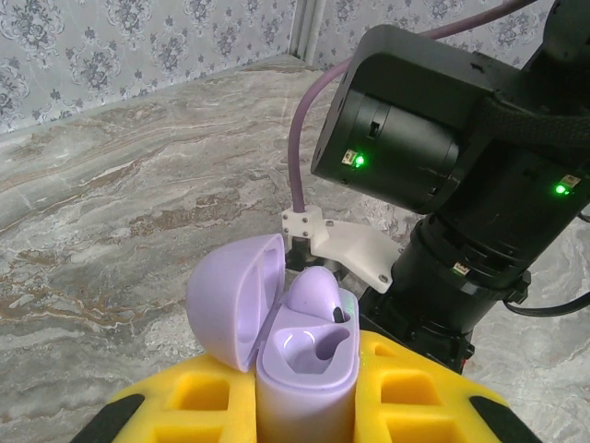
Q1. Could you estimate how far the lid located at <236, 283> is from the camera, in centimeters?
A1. Roughly 6.7 cm.

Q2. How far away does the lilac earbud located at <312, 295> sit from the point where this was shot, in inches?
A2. Roughly 3.4 in.

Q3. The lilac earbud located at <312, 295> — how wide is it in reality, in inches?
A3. Roughly 0.5 in.

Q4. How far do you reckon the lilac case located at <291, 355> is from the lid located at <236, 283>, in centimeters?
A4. Roughly 2.3 cm.

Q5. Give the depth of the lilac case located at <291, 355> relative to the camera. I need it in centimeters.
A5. Roughly 7.8 cm.

